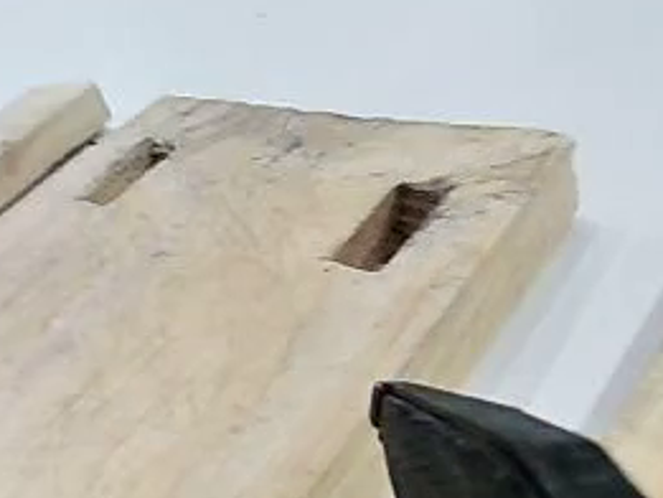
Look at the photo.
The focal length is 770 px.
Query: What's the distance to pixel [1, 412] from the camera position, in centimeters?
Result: 16.2 centimeters
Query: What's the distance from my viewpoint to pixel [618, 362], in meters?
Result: 0.198 meters
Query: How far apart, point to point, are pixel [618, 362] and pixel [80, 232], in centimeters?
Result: 14.2 centimeters
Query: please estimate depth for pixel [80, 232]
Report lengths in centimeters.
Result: 21.9 centimeters
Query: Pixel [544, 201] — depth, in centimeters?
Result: 21.5 centimeters
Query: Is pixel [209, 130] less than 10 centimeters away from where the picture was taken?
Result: No
